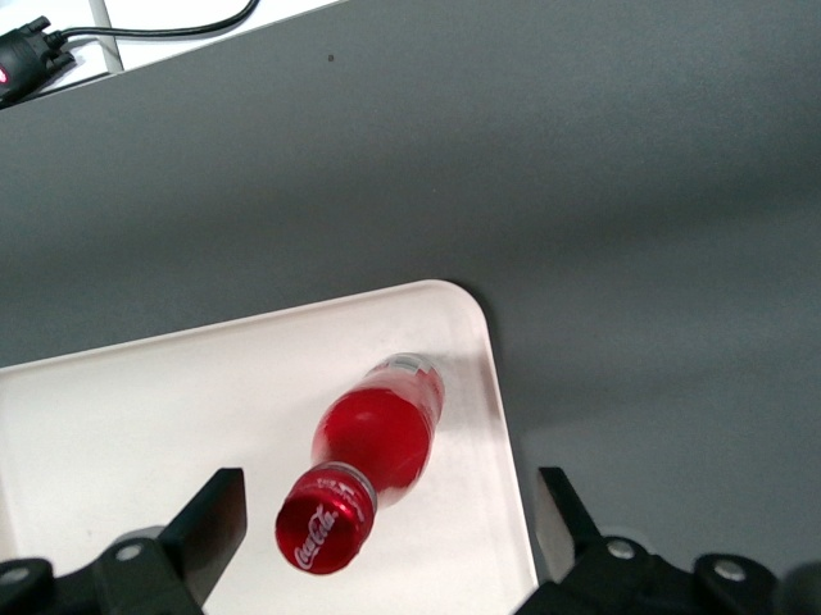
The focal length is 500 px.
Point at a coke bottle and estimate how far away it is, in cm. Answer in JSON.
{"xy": [375, 432], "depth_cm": 19.1}
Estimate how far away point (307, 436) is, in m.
0.33
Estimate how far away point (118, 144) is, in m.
0.33
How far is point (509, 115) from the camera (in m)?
0.31
